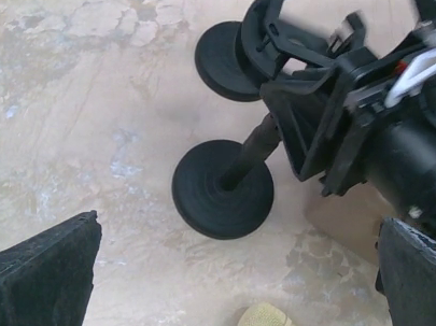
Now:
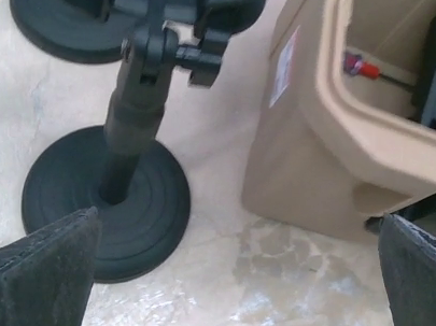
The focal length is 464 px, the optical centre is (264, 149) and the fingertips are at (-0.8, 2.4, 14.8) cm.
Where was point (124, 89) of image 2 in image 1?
[264, 129]
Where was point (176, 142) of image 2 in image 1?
[274, 166]
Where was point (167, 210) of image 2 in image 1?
[256, 204]
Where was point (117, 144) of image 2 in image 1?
[247, 157]
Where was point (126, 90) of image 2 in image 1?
[265, 130]
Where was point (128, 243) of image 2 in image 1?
[229, 217]
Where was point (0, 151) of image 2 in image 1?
[169, 140]
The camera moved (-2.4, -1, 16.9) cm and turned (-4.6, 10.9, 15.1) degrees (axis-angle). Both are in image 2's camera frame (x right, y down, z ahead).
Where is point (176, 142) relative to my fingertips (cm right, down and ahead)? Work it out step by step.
Same point in image 1: (274, 166)
Lens distortion: small
Without the rotation = (274, 166) rotated by (4.6, -10.9, -15.1) degrees = (185, 138)
Parallax in x = 185 - 176 = 9 px, too small to triangulate
Depth ≈ 35.9 cm
Right of the camera = (x - centre x) · depth / focal length = (176 - 264) · 35.9 / 464 = -6.8 cm
Down from the camera = (y - centre y) · depth / focal length = (142 - 149) · 35.9 / 464 = -0.5 cm
From the fingertips = (right, down, depth) - fingertips = (-6.8, -0.5, 35.9) - (-0.8, 2.4, 14.8) = (-6.0, -2.9, 21.1) cm
Between the fingers? no
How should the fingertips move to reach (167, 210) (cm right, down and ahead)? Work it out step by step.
Same point in image 1: (256, 204)
Lens distortion: small
Without the rotation = (256, 204) rotated by (4.6, -10.9, -15.1) degrees = (178, 179)
Parallax in y = 179 - 210 = -31 px
Pixels from centre = 179 - 149 = 30 px
Depth = (focal length · move down - pixels from centre · move ahead) / parallax = (464 · (-1) - 30 · 16.9) / (-31) = (-464 - 507) / (-31) = -971 / (-31) = 31.3 cm
Right of the camera = (x - centre x) · depth / focal length = (167 - 264) · 31.3 / 464 = -6.5 cm
Down from the camera = (y - centre y) · depth / focal length = (210 - 149) · 31.3 / 464 = 4.1 cm
From the fingertips = (right, down, depth) - fingertips = (-6.5, 4.1, 31.3) - (-0.8, 2.4, 14.8) = (-5.7, 1.7, 16.5) cm
Between the fingers? no
